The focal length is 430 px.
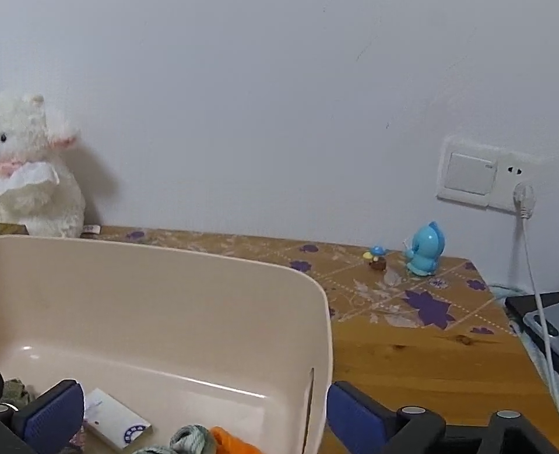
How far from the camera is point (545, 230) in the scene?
2.029 ft

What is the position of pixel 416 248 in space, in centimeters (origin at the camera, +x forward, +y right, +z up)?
(56.3, 18.4, -2.5)

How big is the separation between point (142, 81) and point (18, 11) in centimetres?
23.2

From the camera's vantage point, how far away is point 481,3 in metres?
0.499

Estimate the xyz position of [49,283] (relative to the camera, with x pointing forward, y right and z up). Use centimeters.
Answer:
(32.8, -19.2, -4.4)

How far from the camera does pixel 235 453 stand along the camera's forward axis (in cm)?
25.1

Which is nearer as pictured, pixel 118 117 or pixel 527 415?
pixel 527 415

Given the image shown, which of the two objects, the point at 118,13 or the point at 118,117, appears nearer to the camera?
the point at 118,13

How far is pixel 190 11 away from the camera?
518 millimetres

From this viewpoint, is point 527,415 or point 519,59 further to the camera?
point 519,59

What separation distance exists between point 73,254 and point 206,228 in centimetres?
32.4

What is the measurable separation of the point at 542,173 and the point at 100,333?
2.093 feet

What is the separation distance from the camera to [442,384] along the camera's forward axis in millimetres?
374

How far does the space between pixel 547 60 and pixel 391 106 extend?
26.6cm

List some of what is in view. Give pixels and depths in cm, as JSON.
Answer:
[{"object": "wooden table", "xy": [418, 361], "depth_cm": 40.5}]

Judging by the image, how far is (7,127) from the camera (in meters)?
0.471

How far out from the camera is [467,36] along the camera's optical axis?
0.519 m

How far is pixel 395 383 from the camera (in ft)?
1.219
